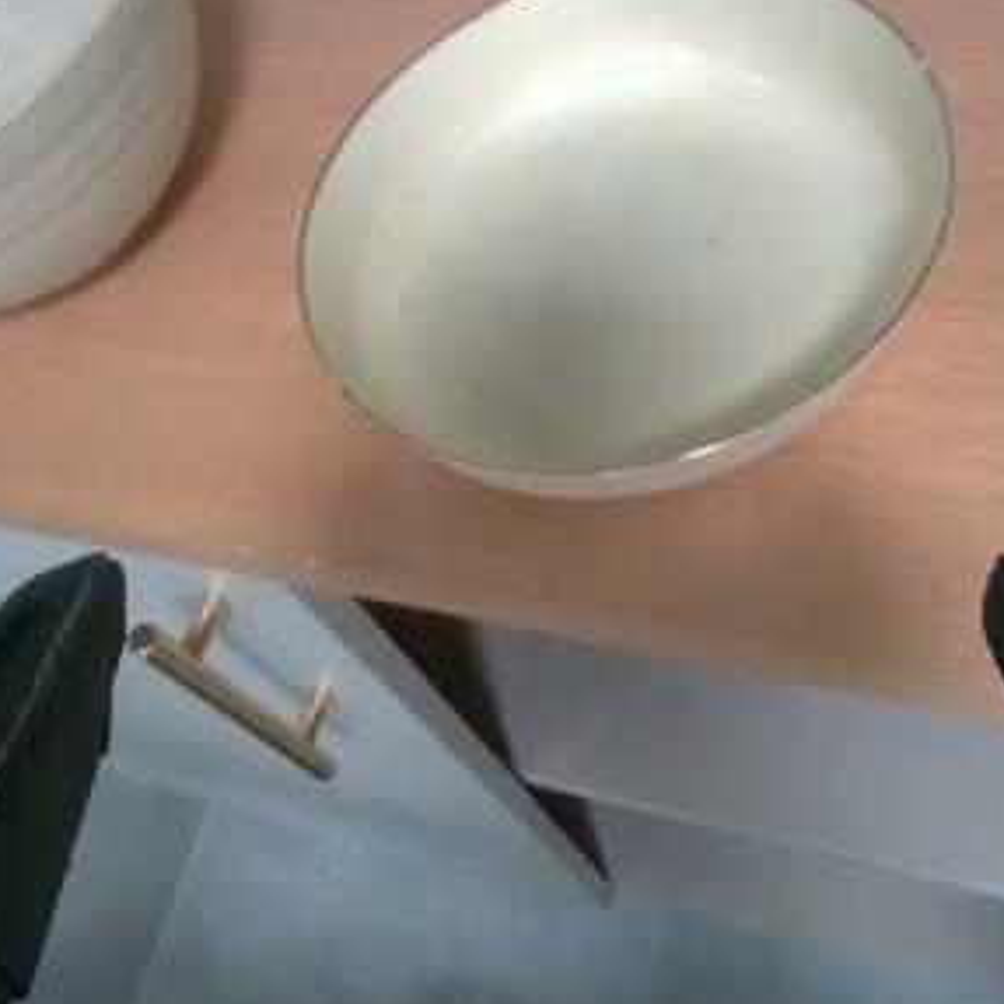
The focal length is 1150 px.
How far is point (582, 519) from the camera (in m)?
0.266
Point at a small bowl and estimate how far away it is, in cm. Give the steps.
Pixel: (627, 229)
Edge pixels: (306, 241), (942, 241)
Size in the image = 942 - 306 = 636 px
Actual size ~ 15.1 cm
Depth = focal length * actual size / size in the image = 1150 * 15.1 / 636 = 27.3 cm
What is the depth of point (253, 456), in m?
0.301
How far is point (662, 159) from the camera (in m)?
0.303
